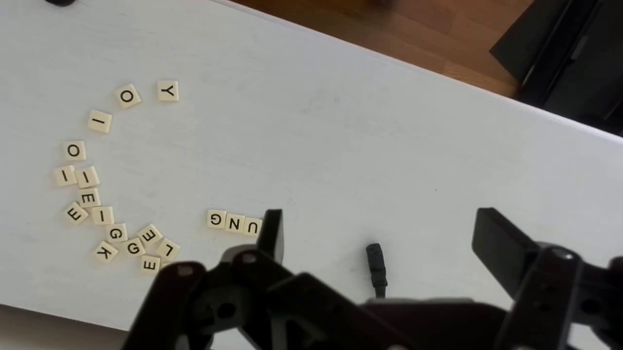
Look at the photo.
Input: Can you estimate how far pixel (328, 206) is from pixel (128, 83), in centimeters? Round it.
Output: ~23 cm.
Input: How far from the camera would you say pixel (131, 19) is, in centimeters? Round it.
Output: ~33 cm.
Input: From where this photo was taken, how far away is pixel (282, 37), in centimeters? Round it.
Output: ~34 cm.
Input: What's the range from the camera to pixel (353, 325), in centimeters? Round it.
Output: ~8 cm.
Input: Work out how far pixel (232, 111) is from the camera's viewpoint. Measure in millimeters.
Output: ~352 mm.
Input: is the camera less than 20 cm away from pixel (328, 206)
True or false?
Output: False.
